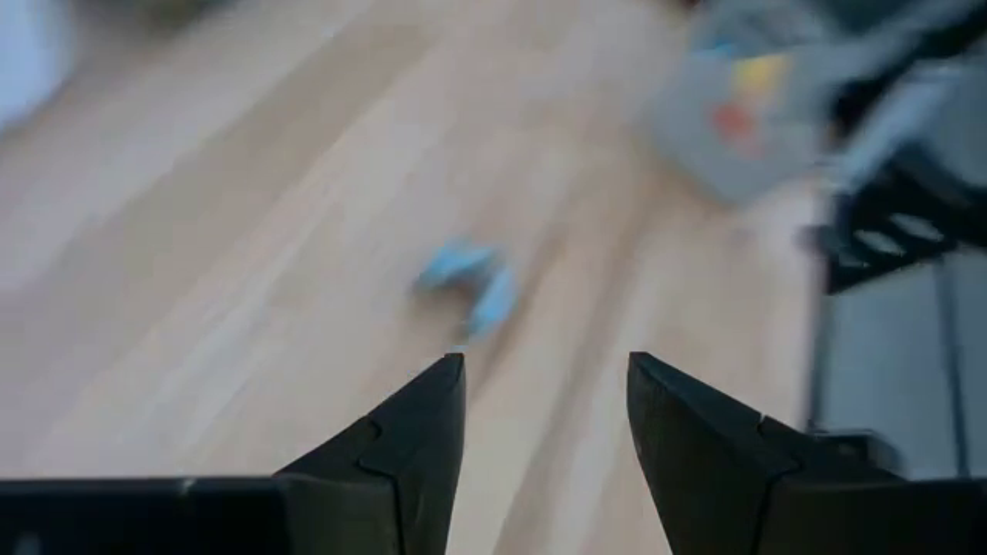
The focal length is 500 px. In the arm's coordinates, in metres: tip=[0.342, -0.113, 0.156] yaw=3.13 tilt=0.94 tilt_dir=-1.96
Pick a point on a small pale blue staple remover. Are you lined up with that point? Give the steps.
Small pale blue staple remover: pixel (492, 299)
Going straight down, the gripper lands at: (365, 469)
Offset right in the image ~ 0.064 m
Offset up in the image ~ 0.102 m
Image right, in the arm's axes = (cos(yaw), sin(yaw)) = (cos(3.13), sin(3.13)) = (-1.000, 0.012)
Image up, in the arm's axes = (-sin(yaw), cos(yaw)) = (-0.012, -1.000)
Move = offset right * image right + offset up * image up = 0.064 * (-1.000, 0.012) + 0.102 * (-0.012, -1.000) = (-0.065, -0.101) m
Target = tip + move = (0.342, -0.113) + (-0.065, -0.101) = (0.277, -0.214) m
Distance to move = sqrt((-0.065)**2 + (-0.101)**2) = 0.120 m
Lined up (within 0.02 m)? 0.120 >= 0.02, so no
